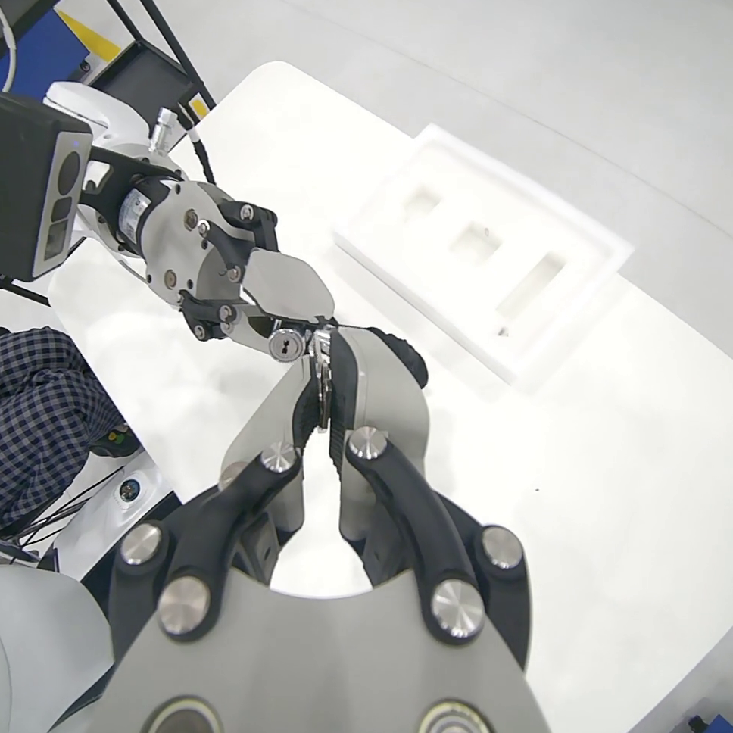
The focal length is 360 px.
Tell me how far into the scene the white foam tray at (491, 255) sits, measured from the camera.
43.6 cm.
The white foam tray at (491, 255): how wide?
29.3 cm.
